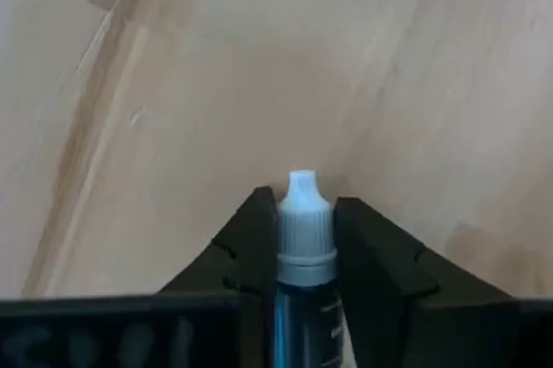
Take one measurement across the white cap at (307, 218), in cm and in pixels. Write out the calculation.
Physical size ≈ 2.5 cm
Edge pixels: (307, 171), (307, 286)
Size in pixels = 286 − 171 = 115 px
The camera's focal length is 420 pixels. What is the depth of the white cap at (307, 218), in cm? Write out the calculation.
Distance from the camera = focal length × physical size / size in pixels = 420 × 2.5 / 115 = 9.1 cm
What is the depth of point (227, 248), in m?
0.073
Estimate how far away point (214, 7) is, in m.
0.093
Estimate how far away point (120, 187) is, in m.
0.098
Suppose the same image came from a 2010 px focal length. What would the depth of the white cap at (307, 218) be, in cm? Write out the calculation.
Distance from the camera = focal length × physical size / size in pixels = 2010 × 2.5 / 115 = 43.7 cm
